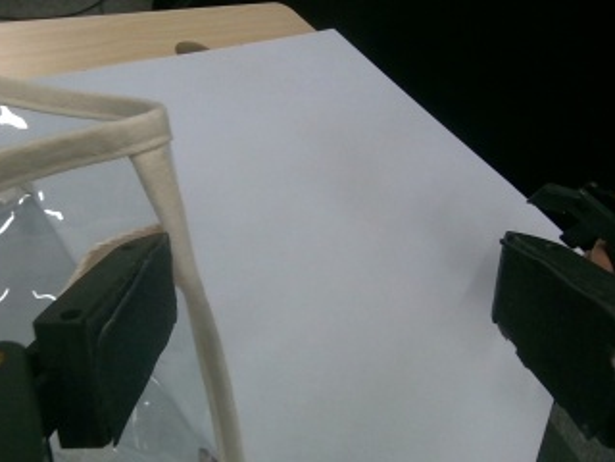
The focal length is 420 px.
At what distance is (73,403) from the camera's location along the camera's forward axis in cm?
6.2

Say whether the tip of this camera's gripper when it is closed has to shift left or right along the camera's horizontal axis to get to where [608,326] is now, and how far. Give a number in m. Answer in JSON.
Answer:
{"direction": "right", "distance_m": 0.042}

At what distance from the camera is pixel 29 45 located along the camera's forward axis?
38.1 centimetres

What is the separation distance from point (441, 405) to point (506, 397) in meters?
0.074

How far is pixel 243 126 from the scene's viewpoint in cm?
41.3

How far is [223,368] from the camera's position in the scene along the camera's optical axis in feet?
0.502

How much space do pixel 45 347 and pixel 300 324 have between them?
0.260 m

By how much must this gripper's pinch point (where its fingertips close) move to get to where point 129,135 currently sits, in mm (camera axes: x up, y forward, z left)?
(34, 2, 56)

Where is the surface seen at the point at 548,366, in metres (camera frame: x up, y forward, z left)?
(-0.026, 0.081, -0.047)

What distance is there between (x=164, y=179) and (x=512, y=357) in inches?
14.85

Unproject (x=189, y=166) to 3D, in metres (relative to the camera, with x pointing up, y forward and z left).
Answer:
(0.055, 0.353, 0.101)

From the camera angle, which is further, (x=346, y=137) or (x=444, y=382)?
(x=346, y=137)

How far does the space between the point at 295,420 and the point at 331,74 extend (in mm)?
434

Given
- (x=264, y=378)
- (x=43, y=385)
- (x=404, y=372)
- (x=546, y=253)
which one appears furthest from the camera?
(x=404, y=372)

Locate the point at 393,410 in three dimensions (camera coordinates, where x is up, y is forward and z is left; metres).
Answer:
(-0.131, 0.305, -0.062)

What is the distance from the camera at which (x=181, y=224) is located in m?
0.127

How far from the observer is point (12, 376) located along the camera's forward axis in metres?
0.056

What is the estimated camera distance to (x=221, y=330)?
28.4cm

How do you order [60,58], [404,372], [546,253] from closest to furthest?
1. [546,253]
2. [404,372]
3. [60,58]

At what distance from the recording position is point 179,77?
0.411m

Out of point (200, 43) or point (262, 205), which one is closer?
point (262, 205)

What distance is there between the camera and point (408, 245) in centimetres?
41.7

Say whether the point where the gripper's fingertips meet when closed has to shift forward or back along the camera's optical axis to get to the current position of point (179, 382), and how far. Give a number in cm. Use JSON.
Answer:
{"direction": "forward", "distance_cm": 13.9}

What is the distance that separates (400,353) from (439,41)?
751 mm

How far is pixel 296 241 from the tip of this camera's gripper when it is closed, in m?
0.244

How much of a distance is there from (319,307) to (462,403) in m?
0.138

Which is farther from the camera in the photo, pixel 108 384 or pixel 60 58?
pixel 60 58
